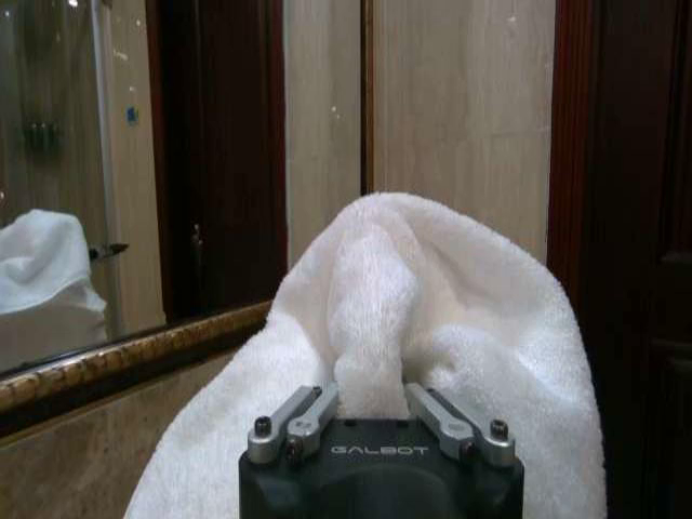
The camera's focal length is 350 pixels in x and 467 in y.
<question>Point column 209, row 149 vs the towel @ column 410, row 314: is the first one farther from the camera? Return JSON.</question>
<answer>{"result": true}</answer>
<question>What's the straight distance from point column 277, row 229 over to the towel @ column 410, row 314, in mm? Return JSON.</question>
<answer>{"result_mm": 942}</answer>
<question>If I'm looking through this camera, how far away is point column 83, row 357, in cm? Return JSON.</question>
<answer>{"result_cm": 36.1}</answer>
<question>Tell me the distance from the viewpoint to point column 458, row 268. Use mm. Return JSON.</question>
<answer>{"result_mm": 210}</answer>
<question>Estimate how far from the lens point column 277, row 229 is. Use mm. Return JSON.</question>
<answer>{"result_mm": 1086}</answer>
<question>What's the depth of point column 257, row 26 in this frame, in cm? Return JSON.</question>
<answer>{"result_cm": 116.2}</answer>
